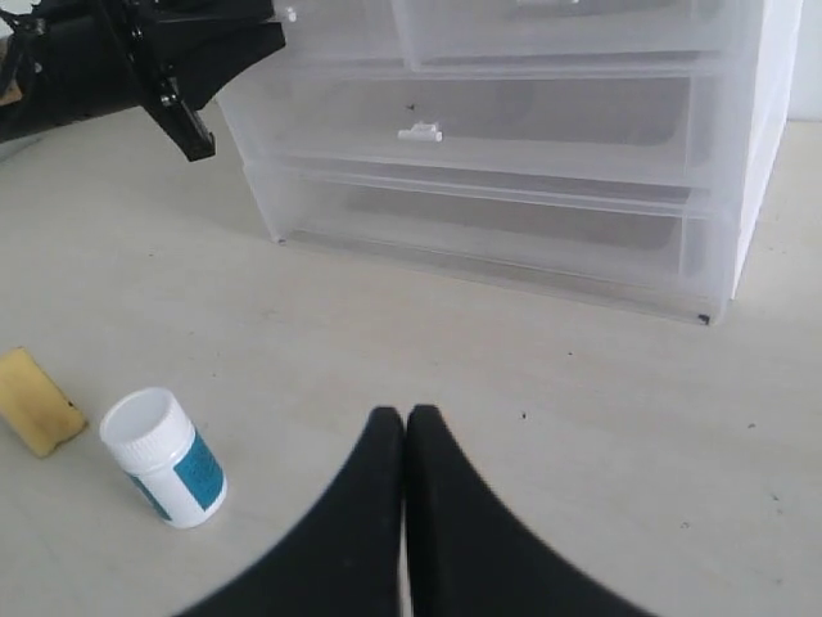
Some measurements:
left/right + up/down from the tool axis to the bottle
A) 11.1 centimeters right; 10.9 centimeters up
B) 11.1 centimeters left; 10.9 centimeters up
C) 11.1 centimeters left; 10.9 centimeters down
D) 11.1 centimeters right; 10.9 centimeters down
C) 11.1 centimeters left; 10.9 centimeters down
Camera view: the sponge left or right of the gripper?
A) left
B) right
A) left
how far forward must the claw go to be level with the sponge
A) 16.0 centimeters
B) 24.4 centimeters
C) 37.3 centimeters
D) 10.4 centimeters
B) 24.4 centimeters
